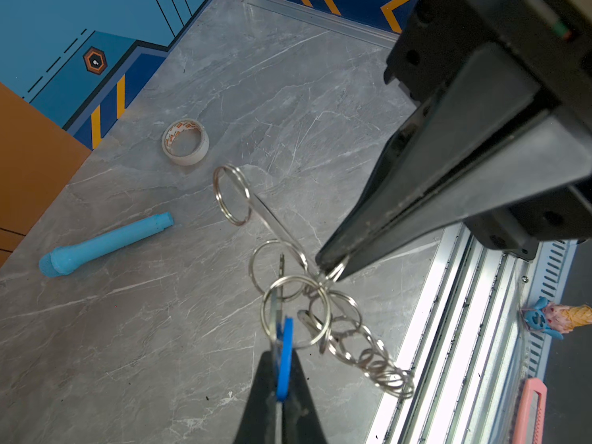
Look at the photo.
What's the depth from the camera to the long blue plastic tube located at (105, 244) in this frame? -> Around 462 mm.
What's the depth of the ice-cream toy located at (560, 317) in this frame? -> Around 396 mm.
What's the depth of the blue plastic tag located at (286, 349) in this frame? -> Around 87 mm.
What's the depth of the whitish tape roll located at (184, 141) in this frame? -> Around 551 mm.
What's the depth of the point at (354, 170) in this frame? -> Around 515 mm.
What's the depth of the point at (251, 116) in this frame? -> Around 563 mm.
